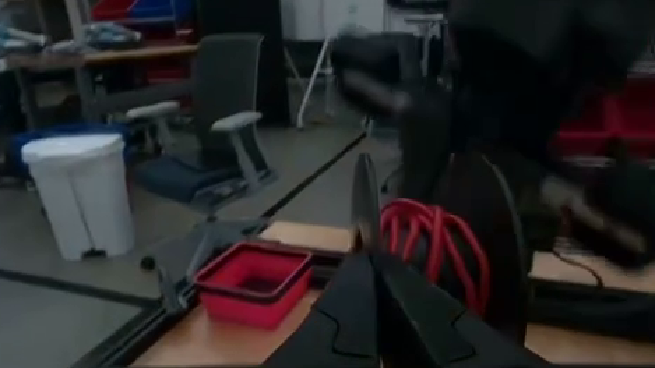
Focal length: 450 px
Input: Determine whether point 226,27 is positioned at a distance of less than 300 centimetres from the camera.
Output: nope
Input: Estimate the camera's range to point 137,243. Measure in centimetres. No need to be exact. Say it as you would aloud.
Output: two hundred fifty-one centimetres
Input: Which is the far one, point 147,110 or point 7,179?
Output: point 7,179
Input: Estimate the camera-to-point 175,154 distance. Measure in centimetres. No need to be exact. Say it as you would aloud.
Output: two hundred thirty-five centimetres
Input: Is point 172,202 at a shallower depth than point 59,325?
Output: nope
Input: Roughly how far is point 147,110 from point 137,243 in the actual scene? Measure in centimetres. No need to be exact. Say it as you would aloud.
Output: seventy-six centimetres
